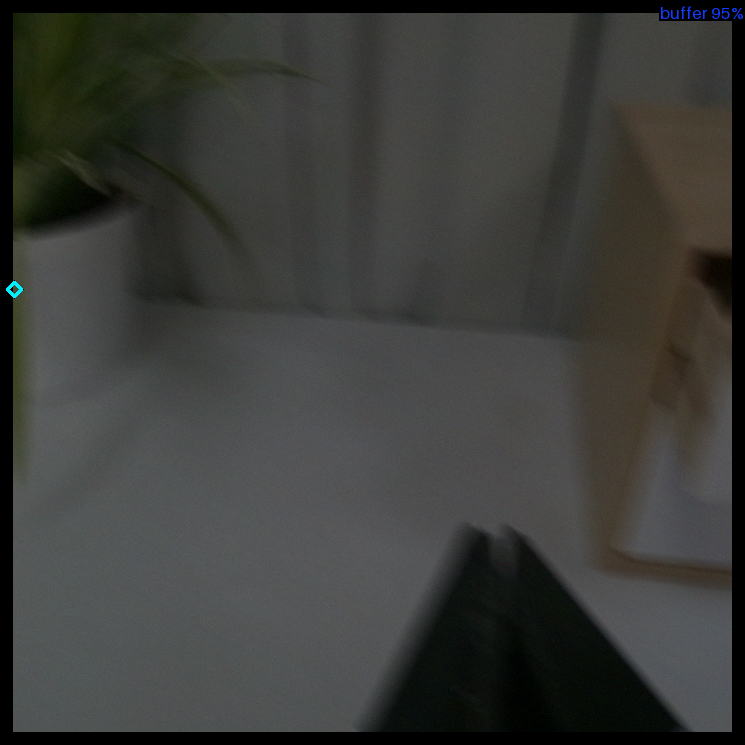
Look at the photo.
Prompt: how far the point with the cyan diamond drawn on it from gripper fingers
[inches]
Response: ~16.5 in

